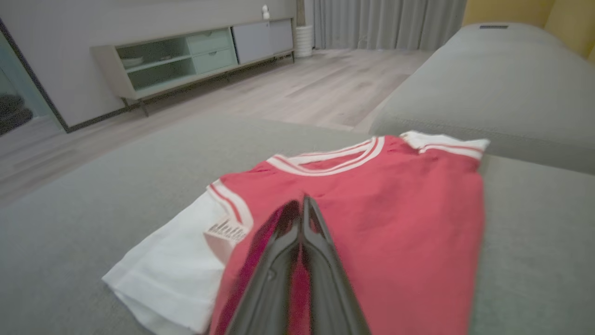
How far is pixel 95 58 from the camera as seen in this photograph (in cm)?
160.2

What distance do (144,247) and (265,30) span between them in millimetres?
2726

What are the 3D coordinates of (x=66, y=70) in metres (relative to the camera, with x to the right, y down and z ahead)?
(-1.591, -0.797, 1.487)

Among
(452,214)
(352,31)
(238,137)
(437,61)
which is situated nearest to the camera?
(452,214)

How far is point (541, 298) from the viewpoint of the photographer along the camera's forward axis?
5.15 inches

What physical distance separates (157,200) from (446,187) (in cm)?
28.8

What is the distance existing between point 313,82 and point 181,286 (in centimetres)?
216.2

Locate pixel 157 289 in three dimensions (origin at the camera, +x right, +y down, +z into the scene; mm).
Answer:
(-103, 75, 165)

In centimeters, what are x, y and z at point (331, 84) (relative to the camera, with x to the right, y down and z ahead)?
(28.8, -87.0, 195.7)

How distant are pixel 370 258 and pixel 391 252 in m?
0.01

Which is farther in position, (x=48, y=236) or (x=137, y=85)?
(x=137, y=85)

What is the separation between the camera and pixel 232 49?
2.11 metres

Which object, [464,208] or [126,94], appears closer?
[464,208]

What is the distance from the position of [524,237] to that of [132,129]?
1.96m

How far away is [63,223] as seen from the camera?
0.831 feet

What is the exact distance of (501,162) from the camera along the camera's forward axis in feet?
0.87

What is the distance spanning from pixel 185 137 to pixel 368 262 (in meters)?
0.39

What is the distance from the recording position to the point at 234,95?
6.438ft

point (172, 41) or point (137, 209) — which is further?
point (172, 41)

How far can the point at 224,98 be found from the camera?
1919mm

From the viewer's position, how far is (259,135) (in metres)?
0.38

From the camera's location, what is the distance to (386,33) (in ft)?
10.08

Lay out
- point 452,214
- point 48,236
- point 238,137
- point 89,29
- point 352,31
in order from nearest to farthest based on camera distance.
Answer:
point 452,214 < point 48,236 < point 238,137 < point 89,29 < point 352,31
